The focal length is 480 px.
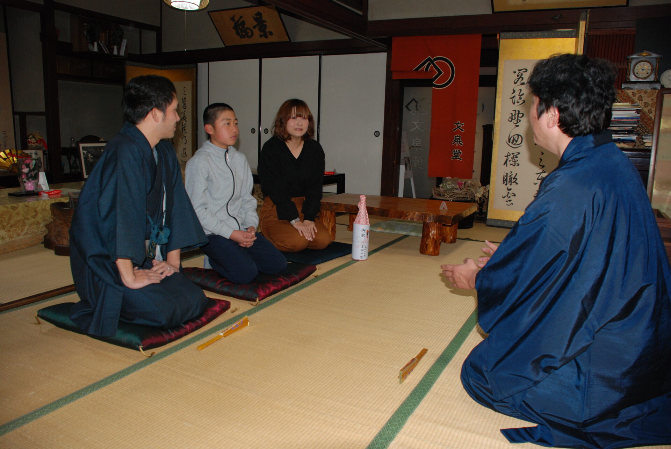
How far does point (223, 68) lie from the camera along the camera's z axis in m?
7.17

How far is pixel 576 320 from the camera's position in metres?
1.35

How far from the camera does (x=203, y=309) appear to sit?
7.59ft

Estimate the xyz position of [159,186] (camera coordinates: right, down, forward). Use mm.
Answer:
(-808, -175, 2195)

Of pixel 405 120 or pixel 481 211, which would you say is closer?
pixel 481 211

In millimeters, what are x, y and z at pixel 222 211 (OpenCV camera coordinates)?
(-681, -76, 2883)

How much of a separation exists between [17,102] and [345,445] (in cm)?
754

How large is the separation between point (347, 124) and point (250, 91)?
5.47 feet

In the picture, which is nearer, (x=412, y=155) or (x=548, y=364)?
(x=548, y=364)

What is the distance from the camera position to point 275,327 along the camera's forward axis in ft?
7.53

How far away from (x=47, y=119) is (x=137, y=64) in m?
1.63

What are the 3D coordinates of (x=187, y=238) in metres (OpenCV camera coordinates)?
(-0.72, 0.07, 2.33)

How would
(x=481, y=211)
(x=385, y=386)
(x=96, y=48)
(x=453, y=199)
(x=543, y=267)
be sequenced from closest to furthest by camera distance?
1. (x=543, y=267)
2. (x=385, y=386)
3. (x=453, y=199)
4. (x=481, y=211)
5. (x=96, y=48)

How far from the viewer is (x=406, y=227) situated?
4.79m

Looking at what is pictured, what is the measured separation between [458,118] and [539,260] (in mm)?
4311

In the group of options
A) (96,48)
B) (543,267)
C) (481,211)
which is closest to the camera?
(543,267)

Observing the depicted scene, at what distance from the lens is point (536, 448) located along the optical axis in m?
1.47

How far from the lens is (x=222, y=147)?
2.88 metres

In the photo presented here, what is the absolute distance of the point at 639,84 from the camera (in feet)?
13.5

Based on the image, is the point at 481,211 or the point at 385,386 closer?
the point at 385,386

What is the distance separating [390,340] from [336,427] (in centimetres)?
74

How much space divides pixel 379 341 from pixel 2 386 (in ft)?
4.85

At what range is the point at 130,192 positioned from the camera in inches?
78.0
